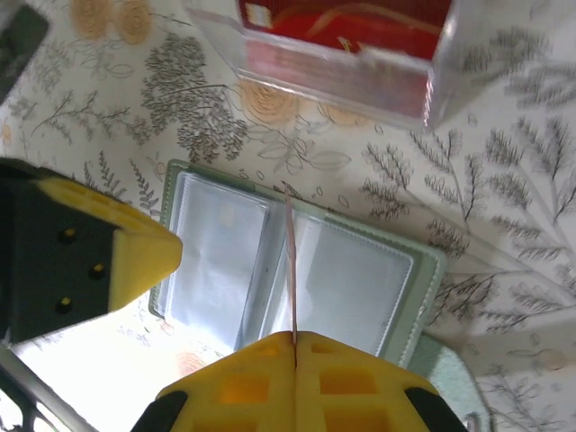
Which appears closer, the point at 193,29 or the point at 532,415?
the point at 532,415

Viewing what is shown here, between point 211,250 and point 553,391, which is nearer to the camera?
point 553,391

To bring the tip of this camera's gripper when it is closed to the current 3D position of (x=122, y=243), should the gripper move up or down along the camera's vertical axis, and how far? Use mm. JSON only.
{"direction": "up", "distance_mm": 25}

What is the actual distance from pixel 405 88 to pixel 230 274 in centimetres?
12.5

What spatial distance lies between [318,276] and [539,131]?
0.362 ft

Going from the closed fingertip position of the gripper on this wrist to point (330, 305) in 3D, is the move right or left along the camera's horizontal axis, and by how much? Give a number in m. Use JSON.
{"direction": "right", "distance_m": 0.019}

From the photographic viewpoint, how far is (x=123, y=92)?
0.735 ft

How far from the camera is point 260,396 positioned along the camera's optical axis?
0.230ft

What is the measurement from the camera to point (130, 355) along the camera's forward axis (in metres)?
0.261

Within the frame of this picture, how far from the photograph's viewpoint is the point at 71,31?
0.778 feet

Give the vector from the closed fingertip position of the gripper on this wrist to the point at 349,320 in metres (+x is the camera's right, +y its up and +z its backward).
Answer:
(0.027, -0.015, -0.077)

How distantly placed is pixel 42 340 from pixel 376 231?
0.324 meters

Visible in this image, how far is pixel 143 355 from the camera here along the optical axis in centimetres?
25.5

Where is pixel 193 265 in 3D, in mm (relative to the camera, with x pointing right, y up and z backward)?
(-56, -29, -203)

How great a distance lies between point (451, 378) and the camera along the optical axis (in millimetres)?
159

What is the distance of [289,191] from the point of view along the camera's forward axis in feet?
0.599

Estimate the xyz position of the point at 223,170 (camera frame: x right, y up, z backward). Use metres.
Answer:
(-0.038, 0.025, -0.199)

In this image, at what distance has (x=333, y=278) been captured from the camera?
171mm

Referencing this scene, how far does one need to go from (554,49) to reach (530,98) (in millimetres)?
17

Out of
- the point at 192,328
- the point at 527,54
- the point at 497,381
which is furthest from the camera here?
the point at 192,328

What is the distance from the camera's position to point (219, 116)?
195 mm

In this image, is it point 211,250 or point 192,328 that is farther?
point 192,328

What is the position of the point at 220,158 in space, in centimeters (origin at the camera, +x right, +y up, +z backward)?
(-4.0, 3.2, -19.9)

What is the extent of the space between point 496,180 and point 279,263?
10.5cm

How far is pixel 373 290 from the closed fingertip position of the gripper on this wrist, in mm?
79

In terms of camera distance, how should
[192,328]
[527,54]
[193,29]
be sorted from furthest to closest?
[192,328], [193,29], [527,54]

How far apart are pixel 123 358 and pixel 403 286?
22.3 centimetres
